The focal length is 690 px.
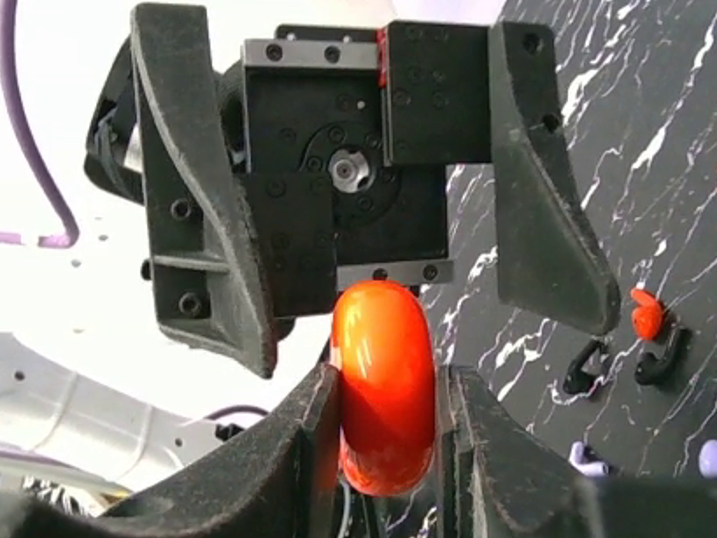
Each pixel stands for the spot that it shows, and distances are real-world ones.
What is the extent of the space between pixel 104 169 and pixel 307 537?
0.836ft

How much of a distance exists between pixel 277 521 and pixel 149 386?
2.763 feet

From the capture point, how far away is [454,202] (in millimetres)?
642

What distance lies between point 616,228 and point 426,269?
0.562 feet

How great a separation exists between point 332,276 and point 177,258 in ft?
0.172

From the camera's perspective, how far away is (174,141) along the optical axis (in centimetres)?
19.8

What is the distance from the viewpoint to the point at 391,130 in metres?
0.242

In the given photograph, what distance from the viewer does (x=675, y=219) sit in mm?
333

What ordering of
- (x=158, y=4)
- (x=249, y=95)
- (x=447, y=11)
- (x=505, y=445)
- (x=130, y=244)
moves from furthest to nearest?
(x=447, y=11), (x=130, y=244), (x=249, y=95), (x=158, y=4), (x=505, y=445)

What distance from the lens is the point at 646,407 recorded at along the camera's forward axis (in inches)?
12.04

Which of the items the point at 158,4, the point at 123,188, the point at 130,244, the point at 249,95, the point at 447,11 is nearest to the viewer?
the point at 158,4

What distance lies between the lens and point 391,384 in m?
0.139

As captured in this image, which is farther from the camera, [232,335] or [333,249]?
[333,249]

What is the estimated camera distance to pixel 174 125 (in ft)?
0.657

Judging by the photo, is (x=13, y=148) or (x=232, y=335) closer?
(x=232, y=335)

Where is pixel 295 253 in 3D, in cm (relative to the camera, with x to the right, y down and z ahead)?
(-2.1, -0.5, 23.6)

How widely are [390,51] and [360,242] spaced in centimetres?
6.7

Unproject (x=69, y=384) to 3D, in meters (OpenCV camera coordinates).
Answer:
(-0.203, 0.082, 0.503)

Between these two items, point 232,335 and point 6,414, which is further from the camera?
point 6,414

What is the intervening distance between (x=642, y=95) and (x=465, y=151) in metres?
0.209

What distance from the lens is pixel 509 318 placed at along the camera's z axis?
463mm

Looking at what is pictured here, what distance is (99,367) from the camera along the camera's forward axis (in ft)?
2.812

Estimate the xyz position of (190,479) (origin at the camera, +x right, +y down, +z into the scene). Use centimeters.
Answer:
(-2.1, 2.6, 8.7)
